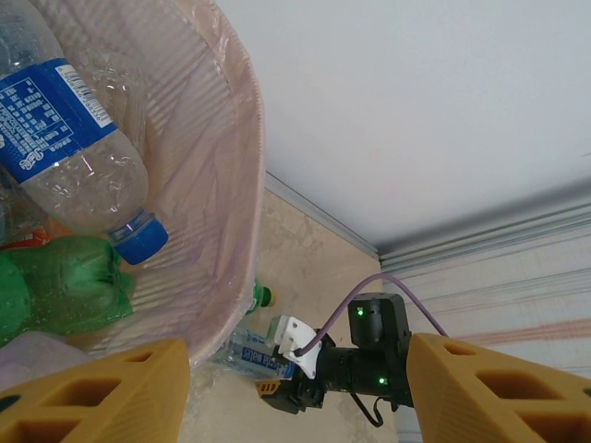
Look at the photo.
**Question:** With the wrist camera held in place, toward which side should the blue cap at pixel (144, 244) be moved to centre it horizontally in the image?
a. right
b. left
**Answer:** a.

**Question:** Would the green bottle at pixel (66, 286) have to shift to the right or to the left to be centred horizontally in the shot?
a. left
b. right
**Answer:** b.

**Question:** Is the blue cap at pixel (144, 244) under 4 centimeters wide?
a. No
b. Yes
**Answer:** b.

